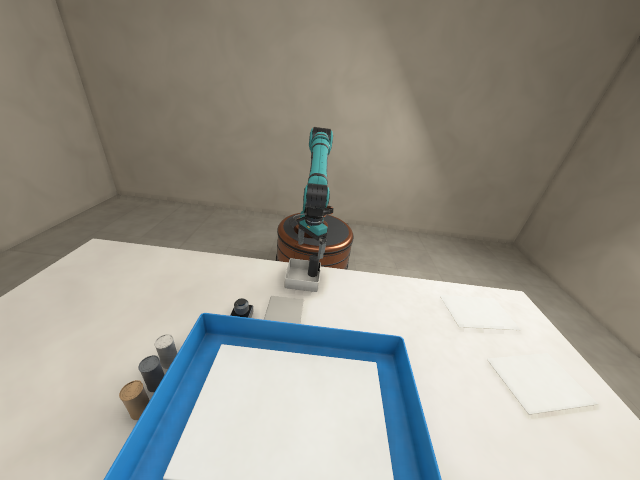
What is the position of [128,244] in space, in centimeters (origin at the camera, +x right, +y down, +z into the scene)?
(-81.8, 1.9, 108.6)

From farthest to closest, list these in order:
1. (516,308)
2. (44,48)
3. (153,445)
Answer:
(44,48) → (516,308) → (153,445)

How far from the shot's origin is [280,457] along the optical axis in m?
0.502

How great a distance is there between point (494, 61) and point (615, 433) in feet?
8.708

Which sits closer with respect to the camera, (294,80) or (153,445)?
(153,445)

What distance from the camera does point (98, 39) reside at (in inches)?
88.57

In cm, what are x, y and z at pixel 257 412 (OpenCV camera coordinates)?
(-13.9, 38.3, 56.5)

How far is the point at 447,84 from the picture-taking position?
2293 millimetres

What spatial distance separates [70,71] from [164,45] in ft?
3.015

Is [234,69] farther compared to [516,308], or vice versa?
[234,69]

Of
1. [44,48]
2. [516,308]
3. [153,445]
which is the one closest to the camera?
[153,445]

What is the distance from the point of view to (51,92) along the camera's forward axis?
85.90 inches

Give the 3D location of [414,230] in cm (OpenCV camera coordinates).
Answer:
(114.4, -11.5, 307.8)

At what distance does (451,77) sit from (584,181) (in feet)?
5.126

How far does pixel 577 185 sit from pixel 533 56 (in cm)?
124.0

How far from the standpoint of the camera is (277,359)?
2.217 feet

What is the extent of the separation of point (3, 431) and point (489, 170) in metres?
3.427

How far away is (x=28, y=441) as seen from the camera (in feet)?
1.679

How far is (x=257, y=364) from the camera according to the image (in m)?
0.658

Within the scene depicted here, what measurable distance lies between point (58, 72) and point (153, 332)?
2.892m

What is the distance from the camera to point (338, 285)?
3.341 ft

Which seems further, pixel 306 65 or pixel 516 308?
pixel 306 65

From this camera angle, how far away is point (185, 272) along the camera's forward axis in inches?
38.59
